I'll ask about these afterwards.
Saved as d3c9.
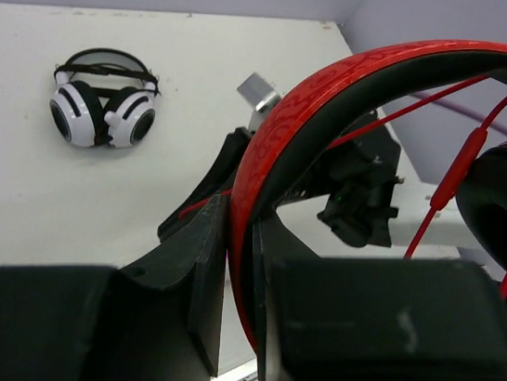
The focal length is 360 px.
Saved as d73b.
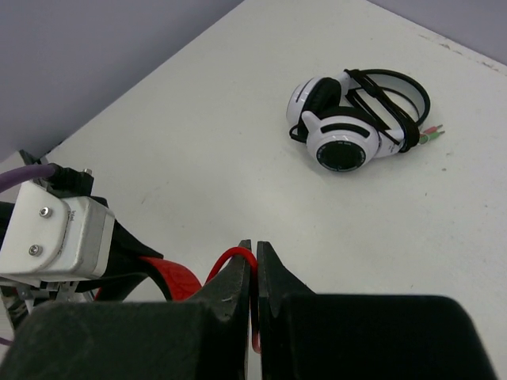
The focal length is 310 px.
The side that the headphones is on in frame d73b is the right.
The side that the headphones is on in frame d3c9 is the left.
